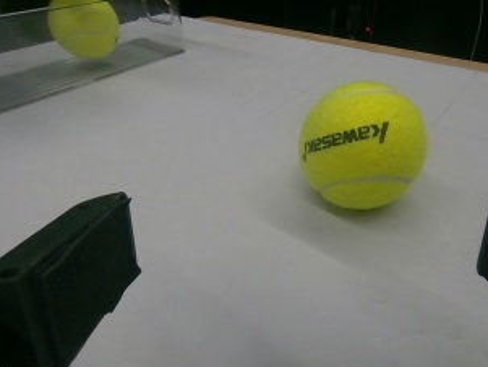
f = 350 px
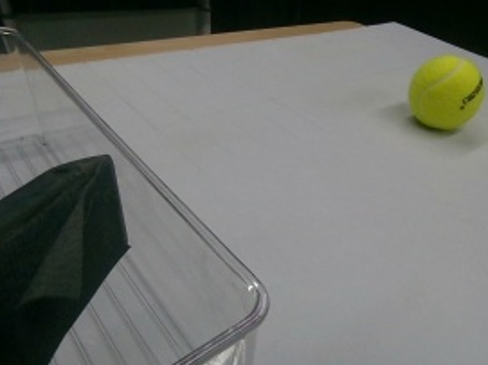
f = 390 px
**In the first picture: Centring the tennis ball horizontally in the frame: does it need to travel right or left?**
left

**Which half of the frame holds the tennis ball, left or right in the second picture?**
right

